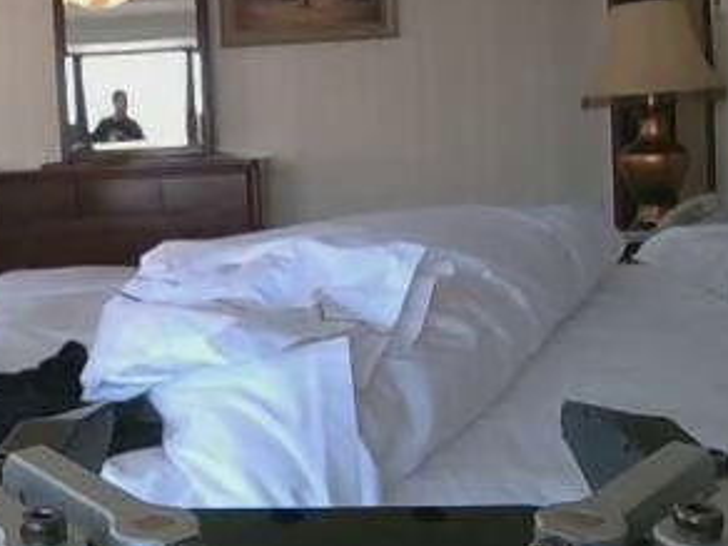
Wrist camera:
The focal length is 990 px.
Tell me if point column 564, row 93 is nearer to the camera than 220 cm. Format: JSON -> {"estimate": false}
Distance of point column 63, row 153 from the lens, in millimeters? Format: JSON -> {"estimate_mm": 4325}
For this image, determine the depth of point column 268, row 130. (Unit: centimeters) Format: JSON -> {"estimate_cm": 438.7}
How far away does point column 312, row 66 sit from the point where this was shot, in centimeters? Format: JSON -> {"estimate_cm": 435.6}
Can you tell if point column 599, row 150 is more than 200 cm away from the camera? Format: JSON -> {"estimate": true}
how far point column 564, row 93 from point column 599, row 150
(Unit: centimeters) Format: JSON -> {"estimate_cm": 29.9}
